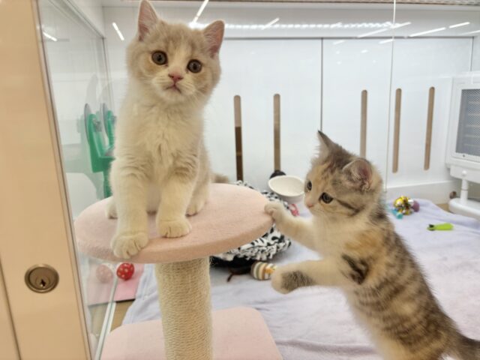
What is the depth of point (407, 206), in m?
1.190
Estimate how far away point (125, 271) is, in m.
0.844
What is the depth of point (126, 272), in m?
0.844
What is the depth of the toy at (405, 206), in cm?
121.7
